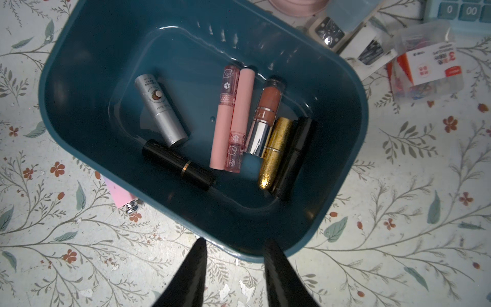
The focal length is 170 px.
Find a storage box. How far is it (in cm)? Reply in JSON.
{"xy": [79, 79], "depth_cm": 15.8}
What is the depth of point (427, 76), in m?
0.171
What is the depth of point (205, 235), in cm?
13.1
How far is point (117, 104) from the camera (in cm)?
19.7
